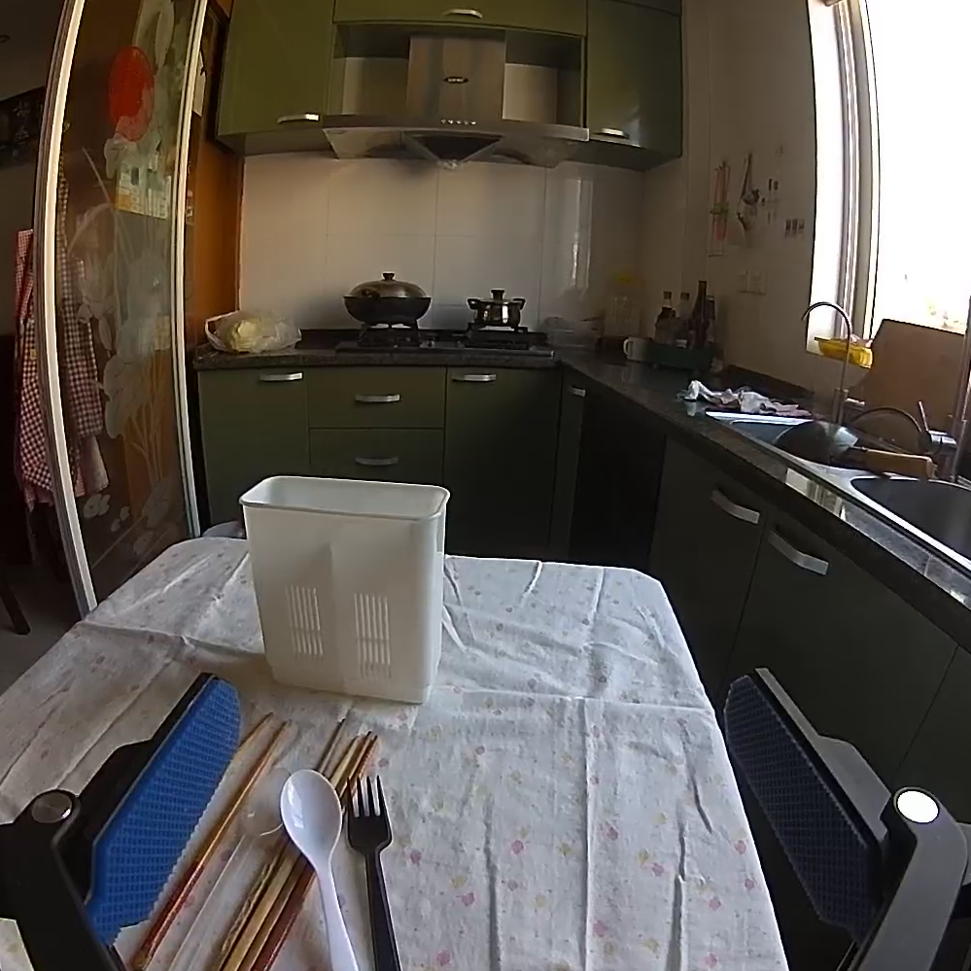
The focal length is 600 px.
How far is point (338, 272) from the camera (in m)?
2.303
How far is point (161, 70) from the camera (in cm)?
122.2
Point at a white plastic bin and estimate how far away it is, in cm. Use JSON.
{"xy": [347, 557], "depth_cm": 39.9}
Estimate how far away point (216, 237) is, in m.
1.978
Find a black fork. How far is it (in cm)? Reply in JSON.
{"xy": [369, 834], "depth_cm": 31.9}
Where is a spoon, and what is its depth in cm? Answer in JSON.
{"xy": [310, 803], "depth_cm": 32.1}
